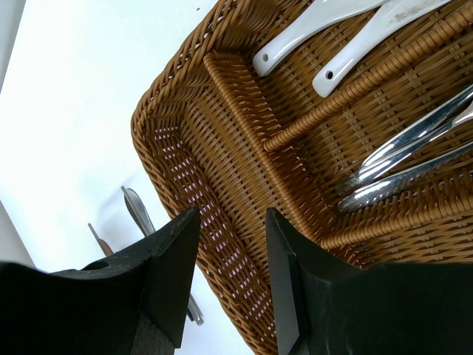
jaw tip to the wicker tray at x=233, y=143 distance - 15.3 centimeters
